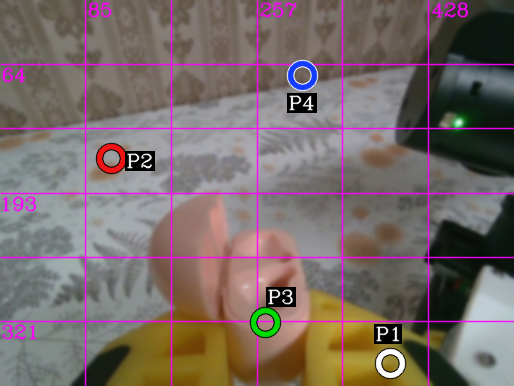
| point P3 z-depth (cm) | 6.4 |
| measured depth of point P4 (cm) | 63.7 |
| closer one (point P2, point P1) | point P1 |
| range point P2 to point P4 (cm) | 40.5 |
